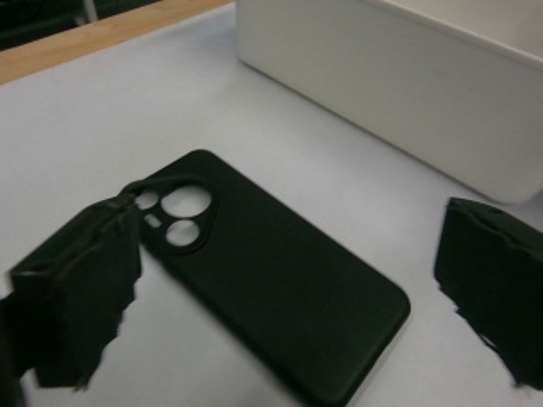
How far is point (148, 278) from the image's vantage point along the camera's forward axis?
0.191 meters

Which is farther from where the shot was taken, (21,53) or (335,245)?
(21,53)

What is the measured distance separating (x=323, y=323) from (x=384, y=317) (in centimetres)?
3.1

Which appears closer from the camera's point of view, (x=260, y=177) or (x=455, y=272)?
(x=455, y=272)

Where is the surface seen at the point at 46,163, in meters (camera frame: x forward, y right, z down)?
(0.238, -0.150, -0.027)

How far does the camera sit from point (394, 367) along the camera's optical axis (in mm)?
176

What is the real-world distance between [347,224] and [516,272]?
0.158 m

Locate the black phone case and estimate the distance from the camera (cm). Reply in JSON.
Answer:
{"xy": [268, 275], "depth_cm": 19.1}

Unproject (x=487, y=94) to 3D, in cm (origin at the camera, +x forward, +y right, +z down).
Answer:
(21.4, 12.3, -6.2)

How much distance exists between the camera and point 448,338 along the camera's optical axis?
0.189 metres

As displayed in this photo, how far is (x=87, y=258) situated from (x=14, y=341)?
1.7cm

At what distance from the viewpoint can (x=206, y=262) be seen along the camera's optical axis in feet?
0.629

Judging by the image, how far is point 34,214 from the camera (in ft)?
0.690

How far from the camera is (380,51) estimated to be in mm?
242

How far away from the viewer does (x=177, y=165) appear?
23.4 centimetres

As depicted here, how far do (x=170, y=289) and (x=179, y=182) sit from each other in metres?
0.067

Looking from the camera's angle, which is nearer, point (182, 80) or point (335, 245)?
point (335, 245)

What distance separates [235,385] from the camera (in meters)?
0.162
